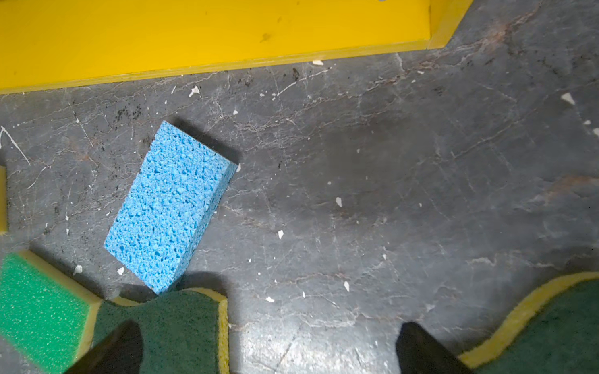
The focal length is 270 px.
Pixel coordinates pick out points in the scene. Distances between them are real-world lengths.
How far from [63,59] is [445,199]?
0.371 m

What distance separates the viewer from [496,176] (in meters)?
0.191

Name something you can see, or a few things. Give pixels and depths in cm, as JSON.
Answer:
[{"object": "shelf", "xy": [193, 12], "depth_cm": 22.7}, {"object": "bright green sponge", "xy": [38, 310], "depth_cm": 22.6}, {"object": "gray table", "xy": [423, 155], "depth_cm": 19.9}, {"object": "dark green scourer", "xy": [181, 334], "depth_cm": 19.6}, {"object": "light blue sponge", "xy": [169, 209], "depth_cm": 21.7}]

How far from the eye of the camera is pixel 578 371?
0.520 ft

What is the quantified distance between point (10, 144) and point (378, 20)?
399 millimetres

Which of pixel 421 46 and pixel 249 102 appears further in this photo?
pixel 249 102

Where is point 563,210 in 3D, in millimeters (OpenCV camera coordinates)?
(159, 13, 184)

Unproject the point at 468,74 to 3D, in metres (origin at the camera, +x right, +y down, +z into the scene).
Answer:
(0.114, -0.072, 0.197)

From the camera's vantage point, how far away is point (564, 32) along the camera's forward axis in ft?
0.622

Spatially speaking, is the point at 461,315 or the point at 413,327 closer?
the point at 413,327

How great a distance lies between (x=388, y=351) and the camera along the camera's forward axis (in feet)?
0.641

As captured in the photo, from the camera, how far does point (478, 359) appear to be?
6.86 inches

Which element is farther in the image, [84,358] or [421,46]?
[421,46]

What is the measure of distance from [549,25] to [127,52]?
327 mm

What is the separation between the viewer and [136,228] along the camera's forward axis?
0.221 meters

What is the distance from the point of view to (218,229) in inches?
8.80

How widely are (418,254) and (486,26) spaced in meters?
0.153

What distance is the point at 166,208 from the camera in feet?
0.714
